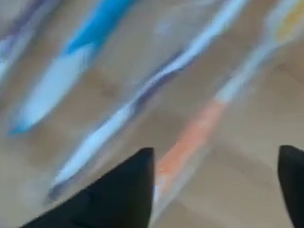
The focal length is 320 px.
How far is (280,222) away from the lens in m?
0.162

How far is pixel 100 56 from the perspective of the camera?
0.543 feet

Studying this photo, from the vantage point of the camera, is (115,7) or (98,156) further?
(98,156)

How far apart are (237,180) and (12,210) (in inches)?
5.86

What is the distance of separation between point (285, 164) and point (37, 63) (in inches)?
5.34

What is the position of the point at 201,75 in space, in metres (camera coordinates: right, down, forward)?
(0.024, -0.019, 0.153)

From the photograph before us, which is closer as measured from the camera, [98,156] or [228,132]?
[228,132]

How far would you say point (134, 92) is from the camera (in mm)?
166

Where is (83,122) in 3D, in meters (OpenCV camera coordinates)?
(-0.037, 0.004, 0.180)

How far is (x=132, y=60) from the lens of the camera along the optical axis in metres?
0.162

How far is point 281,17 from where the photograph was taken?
0.134 metres

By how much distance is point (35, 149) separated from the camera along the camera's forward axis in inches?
7.74

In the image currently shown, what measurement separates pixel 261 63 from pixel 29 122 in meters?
0.131

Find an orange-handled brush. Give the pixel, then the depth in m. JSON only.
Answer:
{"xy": [204, 131], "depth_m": 0.160}

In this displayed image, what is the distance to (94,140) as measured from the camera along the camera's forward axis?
18.0 cm

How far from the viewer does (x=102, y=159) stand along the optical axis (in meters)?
0.184

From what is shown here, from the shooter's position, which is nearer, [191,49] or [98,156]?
[191,49]

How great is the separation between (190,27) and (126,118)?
5.7 centimetres
